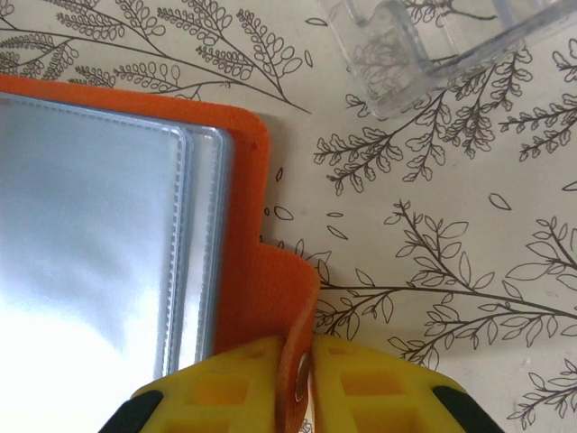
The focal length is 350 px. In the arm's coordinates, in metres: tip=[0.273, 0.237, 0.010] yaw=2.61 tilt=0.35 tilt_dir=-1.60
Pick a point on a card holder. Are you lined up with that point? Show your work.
Card holder: at (113, 198)
Where the gripper would land: (295, 350)
Offset right in the picture ≈ -0.040 m
Offset up in the picture ≈ 0.042 m
Picture right, in the arm's axes = (cos(yaw), sin(yaw)) = (cos(2.61), sin(2.61)) = (-0.862, 0.507)
Picture up, in the arm's axes = (-sin(yaw), cos(yaw)) = (-0.507, -0.862)
Move = offset right × picture right + offset up × picture up = -0.040 × (-0.862, 0.507) + 0.042 × (-0.507, -0.862) = (0.013, -0.056) m
New position = tip + move = (0.273, 0.237) + (0.013, -0.056) = (0.286, 0.181) m
Distance to move = √(0.013² + (-0.056)²) = 0.057 m
Lined up (within 0.02 m)? 0.057 ≥ 0.02, so no
